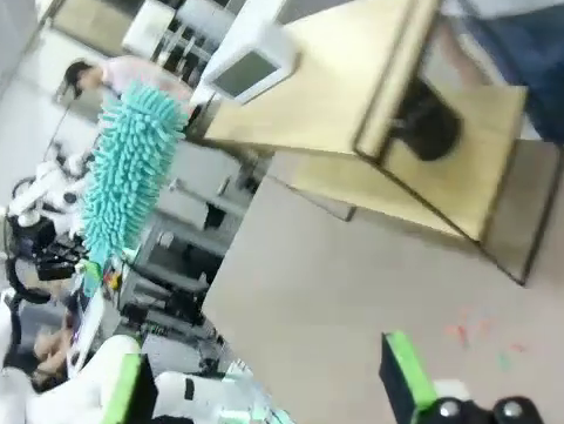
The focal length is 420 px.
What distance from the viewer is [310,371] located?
2.443ft

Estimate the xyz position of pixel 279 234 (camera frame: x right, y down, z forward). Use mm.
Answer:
(-5, 53, 1007)

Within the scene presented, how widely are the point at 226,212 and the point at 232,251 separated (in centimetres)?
198.6

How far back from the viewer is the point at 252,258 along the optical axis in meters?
1.05

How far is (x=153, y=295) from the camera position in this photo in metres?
2.63

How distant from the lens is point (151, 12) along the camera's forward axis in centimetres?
412.9

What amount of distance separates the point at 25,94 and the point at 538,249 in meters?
5.89

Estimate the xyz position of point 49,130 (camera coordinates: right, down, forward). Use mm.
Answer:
(-3119, -1115, 5048)

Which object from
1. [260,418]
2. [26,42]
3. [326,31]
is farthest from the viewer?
[26,42]

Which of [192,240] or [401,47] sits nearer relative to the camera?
[401,47]

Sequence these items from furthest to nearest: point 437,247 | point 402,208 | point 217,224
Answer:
point 217,224
point 437,247
point 402,208

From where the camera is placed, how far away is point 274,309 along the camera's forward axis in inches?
35.67

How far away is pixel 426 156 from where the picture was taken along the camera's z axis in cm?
50.6

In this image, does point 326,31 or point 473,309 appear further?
point 473,309

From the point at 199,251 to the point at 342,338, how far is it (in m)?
2.20

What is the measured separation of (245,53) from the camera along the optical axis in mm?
481

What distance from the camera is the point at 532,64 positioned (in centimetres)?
61.0

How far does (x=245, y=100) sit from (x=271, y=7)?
145.1 centimetres

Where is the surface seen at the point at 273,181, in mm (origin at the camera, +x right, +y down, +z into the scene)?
(-22, -82, 1136)

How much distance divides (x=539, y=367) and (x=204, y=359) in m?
2.43

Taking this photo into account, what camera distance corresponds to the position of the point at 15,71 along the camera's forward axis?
4.60m

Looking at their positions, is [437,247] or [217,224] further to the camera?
[217,224]

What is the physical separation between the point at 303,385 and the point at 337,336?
0.12 meters
